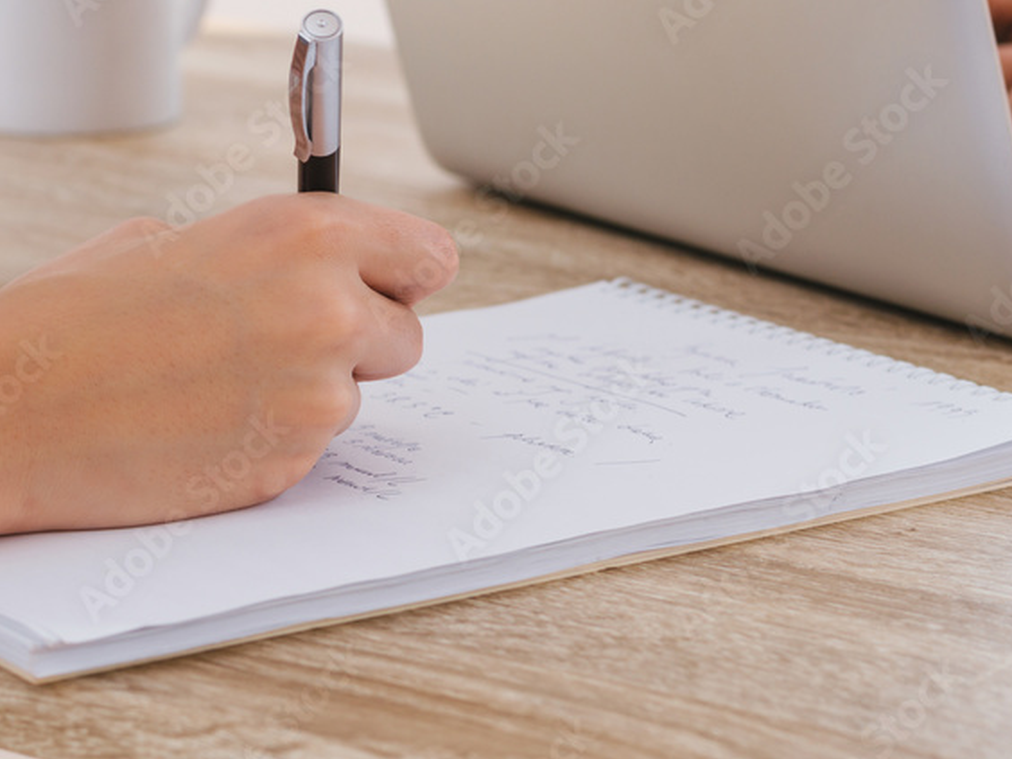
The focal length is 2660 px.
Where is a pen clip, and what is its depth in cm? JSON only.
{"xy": [300, 95], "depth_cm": 66.9}
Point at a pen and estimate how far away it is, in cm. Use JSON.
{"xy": [316, 101], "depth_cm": 67.2}
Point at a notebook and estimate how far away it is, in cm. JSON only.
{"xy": [512, 478], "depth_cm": 67.7}
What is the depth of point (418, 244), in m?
0.69
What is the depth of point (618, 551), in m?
0.66
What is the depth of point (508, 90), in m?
0.95
